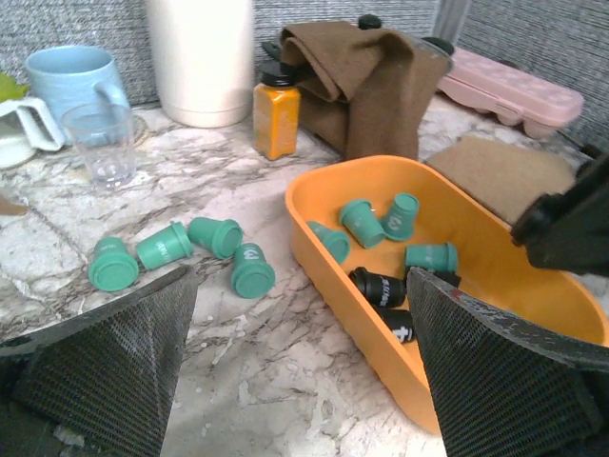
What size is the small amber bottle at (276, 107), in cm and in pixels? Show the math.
True size ≈ 11.0 cm
Opposite edges: (276, 62), (276, 158)
Size in pixels = 158 − 62 = 96 px
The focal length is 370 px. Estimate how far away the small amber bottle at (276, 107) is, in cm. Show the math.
Depth = focal length × true size ÷ size in pixels = 370 × 11.0 ÷ 96 = 42.4 cm
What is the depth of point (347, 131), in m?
0.455
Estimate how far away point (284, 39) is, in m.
0.451
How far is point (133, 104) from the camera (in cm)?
57.9
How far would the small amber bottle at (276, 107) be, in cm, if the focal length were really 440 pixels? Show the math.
Depth = focal length × true size ÷ size in pixels = 440 × 11.0 ÷ 96 = 50.4 cm
